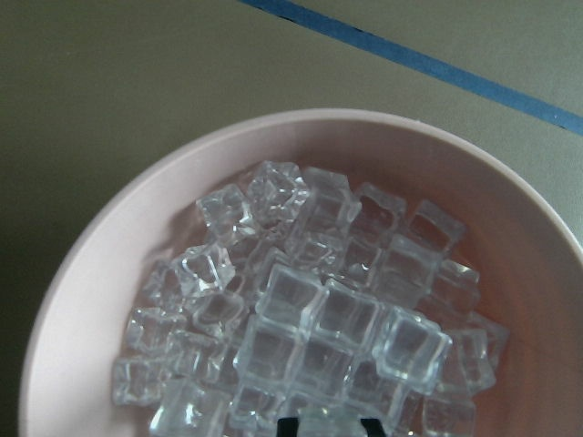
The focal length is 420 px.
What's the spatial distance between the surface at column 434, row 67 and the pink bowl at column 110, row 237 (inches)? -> 7.6 in
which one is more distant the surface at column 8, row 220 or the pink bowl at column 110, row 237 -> the surface at column 8, row 220
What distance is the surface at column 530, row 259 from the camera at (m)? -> 0.163 m
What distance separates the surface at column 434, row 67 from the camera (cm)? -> 23.8 cm
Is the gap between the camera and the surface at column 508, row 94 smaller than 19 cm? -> nope
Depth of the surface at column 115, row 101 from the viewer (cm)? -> 22.8 cm
